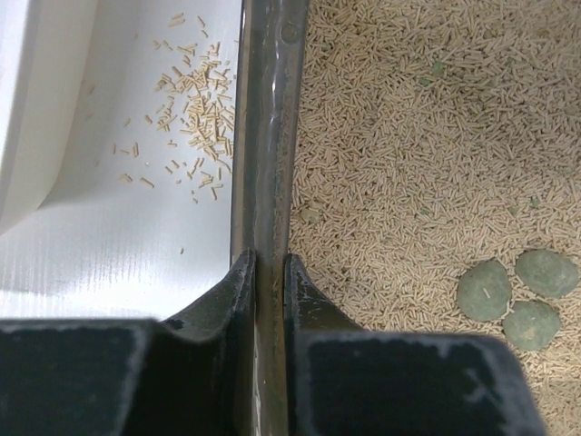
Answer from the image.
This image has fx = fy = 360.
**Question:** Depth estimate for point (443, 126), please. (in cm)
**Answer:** Somewhere near 20.6 cm.

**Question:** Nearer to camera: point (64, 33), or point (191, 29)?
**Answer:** Point (64, 33) is the nearer one.

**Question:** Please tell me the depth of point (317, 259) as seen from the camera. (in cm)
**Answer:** Depth: 20.6 cm.

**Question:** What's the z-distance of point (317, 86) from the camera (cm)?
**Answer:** 20.5 cm or so.

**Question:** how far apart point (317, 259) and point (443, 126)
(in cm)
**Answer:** Approximately 10.6 cm.

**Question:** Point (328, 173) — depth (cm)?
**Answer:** Estimated at 20.2 cm.

